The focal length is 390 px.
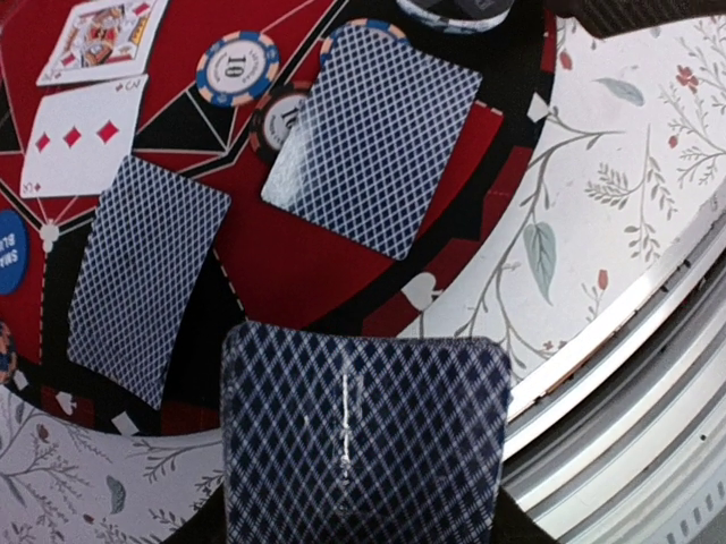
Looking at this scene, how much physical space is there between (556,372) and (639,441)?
65 mm

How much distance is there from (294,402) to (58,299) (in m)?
0.174

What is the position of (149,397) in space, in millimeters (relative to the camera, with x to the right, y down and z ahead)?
(-91, 57, 145)

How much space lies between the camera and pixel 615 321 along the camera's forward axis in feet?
0.502

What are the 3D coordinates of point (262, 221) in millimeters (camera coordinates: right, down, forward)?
(-39, -18, 150)

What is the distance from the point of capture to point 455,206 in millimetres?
146

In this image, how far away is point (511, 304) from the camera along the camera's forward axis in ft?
0.483

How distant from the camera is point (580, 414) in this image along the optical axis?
0.516 feet

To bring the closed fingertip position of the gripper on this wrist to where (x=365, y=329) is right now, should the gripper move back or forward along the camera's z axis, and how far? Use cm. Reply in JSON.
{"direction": "forward", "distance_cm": 5.4}

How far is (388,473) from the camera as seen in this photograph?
2.19 inches

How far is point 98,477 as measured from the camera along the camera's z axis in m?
0.154

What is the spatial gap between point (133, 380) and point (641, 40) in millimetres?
309

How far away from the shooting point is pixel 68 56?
16.0 cm

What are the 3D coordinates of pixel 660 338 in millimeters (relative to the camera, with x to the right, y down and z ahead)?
(157, 37, 157)

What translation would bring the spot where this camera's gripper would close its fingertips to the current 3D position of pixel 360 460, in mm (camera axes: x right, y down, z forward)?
(0, -21, -38)

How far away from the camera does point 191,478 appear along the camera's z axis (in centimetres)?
15.2

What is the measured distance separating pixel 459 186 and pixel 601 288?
7.7 cm

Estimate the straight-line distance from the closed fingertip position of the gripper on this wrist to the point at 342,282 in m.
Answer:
0.071

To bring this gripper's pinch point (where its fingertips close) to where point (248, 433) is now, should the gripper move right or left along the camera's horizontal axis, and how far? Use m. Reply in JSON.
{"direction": "left", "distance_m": 0.018}

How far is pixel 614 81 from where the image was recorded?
0.483 feet

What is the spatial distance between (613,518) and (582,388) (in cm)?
7.6

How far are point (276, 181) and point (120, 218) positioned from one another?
0.247ft
